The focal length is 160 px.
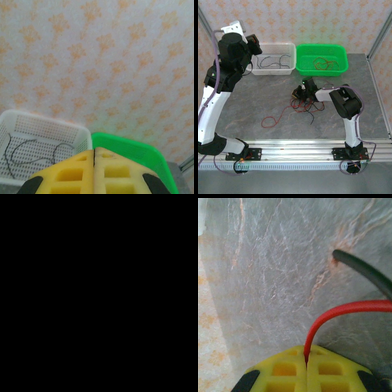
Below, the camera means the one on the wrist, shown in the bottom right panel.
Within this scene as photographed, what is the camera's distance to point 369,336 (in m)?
0.06

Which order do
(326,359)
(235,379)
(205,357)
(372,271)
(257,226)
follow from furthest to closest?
(235,379)
(205,357)
(257,226)
(326,359)
(372,271)

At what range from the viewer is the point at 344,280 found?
63 mm

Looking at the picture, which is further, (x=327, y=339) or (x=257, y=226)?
(x=257, y=226)

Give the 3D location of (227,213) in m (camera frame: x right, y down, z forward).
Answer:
(-0.072, -0.088, 0.173)

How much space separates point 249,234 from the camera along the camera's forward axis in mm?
136

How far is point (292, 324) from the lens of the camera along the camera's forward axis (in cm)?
11.0

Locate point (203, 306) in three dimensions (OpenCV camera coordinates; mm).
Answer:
(-319, 39, 578)

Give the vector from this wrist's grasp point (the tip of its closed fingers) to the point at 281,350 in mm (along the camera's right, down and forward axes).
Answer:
(-20, 15, 47)

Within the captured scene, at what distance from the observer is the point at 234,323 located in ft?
1.00

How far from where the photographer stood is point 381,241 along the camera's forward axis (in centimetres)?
4.7

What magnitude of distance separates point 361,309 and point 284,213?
2.61 inches

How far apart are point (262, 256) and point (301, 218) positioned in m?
0.06

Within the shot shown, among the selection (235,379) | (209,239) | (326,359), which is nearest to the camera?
(326,359)

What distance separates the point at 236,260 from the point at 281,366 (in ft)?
0.49

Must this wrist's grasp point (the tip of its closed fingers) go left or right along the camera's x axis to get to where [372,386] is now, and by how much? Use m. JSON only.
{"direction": "right", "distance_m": 0.018}

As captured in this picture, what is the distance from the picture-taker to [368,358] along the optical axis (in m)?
0.06

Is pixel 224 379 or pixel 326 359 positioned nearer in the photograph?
pixel 326 359

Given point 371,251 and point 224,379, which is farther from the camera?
point 224,379

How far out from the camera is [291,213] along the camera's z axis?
3.20 inches

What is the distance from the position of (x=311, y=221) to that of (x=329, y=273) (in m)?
0.03

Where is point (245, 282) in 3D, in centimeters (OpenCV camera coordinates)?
(-5.4, -1.4, 17.9)

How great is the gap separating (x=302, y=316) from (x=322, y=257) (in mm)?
40

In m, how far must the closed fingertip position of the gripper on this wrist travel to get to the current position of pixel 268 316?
0.06

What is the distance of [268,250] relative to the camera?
112 mm

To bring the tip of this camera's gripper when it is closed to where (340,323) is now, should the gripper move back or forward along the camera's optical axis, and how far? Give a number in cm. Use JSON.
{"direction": "back", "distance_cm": 2.3}
